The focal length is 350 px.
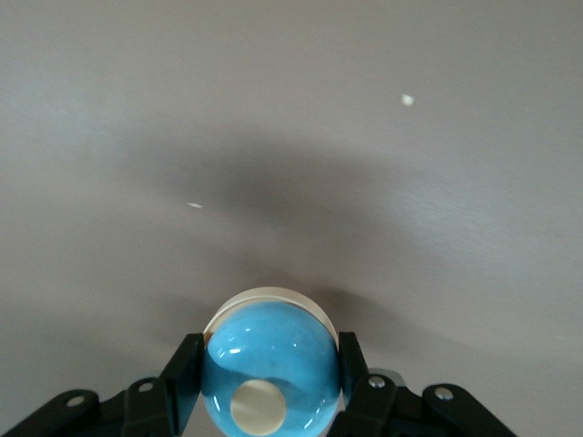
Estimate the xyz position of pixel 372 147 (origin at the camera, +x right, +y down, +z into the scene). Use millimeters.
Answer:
(41, -38, 185)

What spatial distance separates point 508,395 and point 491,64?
170mm

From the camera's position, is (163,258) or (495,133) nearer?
(495,133)

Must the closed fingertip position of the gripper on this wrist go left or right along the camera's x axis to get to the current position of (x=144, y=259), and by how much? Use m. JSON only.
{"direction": "left", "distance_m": 0.077}

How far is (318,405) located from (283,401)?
14 mm

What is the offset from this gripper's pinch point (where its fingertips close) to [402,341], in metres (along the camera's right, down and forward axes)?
(0.069, 0.005, 0.024)

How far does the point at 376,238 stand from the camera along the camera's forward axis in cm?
18.7

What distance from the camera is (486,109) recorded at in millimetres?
176

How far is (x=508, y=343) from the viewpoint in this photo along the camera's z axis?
0.180 metres

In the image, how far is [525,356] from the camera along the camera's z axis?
0.179 metres

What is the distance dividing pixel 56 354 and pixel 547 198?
0.970ft

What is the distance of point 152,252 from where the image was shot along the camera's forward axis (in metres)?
0.207

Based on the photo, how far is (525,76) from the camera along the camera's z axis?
17.2 centimetres

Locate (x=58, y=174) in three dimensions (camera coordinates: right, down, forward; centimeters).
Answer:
(-14.3, -2.8, 21.2)

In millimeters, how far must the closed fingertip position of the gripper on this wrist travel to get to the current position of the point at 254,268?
49

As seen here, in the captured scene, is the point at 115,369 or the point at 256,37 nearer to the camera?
the point at 256,37

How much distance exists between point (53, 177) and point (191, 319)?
0.397ft

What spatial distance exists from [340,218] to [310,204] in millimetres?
18

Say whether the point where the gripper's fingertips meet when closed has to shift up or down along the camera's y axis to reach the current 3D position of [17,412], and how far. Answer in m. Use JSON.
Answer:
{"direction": "down", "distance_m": 0.065}

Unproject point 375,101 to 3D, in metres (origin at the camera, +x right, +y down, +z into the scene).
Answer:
(0.043, -0.062, 0.184)

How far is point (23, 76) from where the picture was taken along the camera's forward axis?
0.694 feet

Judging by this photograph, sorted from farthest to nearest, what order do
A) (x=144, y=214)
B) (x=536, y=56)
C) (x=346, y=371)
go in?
(x=144, y=214), (x=536, y=56), (x=346, y=371)

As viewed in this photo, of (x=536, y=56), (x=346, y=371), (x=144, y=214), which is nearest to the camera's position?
(x=346, y=371)

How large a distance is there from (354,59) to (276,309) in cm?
13.3

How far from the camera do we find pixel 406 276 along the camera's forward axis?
0.186 meters

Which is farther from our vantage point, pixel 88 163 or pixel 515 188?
pixel 88 163

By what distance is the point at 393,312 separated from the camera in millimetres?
187
